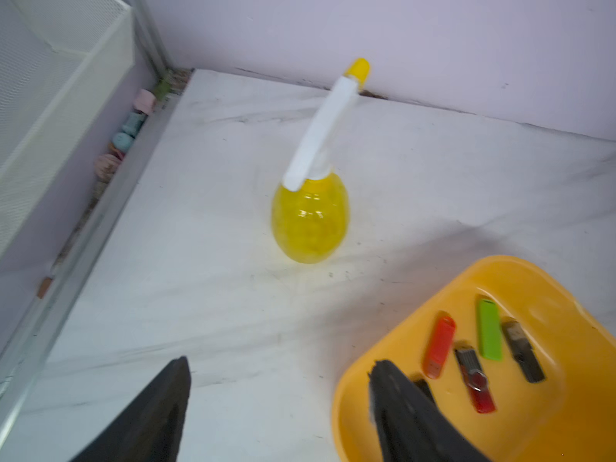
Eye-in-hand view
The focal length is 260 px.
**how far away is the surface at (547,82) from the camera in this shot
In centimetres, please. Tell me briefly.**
The surface at (547,82) is at a depth of 35.4 cm.

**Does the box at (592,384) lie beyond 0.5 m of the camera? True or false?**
False

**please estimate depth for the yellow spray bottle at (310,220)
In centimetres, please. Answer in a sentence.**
From where the picture was taken, the yellow spray bottle at (310,220) is about 24.3 cm away.

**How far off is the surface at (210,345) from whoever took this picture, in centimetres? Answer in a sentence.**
The surface at (210,345) appears at a camera distance of 28.6 cm.

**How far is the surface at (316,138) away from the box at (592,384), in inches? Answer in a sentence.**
The estimated distance from the box at (592,384) to the surface at (316,138) is 13.3 in.

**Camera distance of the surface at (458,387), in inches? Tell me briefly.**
The depth of the surface at (458,387) is 11.2 in.

